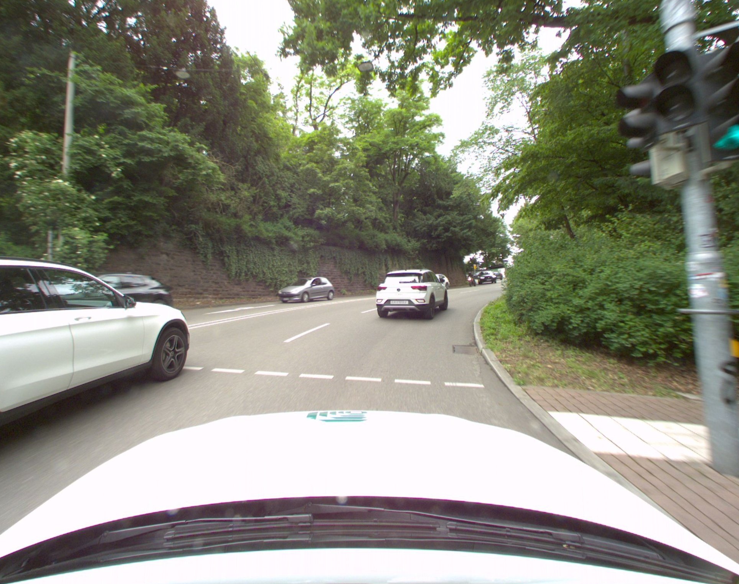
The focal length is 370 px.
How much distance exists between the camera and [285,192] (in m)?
25.3

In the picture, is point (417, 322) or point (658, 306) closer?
point (658, 306)

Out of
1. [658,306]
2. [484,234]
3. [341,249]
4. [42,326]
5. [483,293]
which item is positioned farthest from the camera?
[484,234]

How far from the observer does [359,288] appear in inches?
1209

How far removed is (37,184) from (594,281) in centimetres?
1648

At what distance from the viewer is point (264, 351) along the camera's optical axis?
6.91 metres

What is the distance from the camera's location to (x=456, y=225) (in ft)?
123

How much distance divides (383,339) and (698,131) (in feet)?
20.5

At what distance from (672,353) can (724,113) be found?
4.21 metres

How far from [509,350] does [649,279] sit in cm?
234

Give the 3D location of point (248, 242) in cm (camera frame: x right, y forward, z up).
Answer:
(-733, 2164, 295)

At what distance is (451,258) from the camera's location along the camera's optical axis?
43.9 m

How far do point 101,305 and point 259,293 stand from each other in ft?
63.1

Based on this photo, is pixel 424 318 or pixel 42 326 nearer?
pixel 42 326

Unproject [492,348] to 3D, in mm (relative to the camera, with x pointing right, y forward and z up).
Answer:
(2246, 7312, -1026)

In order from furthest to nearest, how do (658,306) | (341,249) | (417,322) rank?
1. (341,249)
2. (417,322)
3. (658,306)

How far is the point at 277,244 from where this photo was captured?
24.2 m

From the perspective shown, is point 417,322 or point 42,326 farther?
point 417,322

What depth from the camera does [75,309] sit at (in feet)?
11.4

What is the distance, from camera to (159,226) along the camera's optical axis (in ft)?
54.7

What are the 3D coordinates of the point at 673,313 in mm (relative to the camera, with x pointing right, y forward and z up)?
(4457, 6054, -294)

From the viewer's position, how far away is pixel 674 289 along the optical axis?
5887 mm

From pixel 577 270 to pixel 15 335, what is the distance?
8.05 meters
